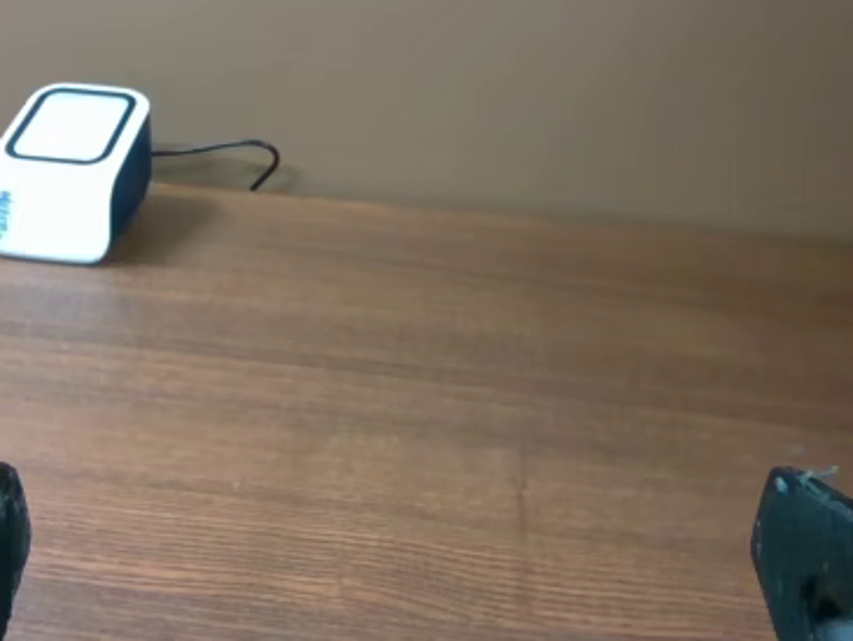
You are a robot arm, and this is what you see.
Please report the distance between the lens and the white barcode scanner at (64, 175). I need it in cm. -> 48.7
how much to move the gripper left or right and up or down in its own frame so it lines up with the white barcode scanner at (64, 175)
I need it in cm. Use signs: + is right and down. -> [-21.4, 10.3]
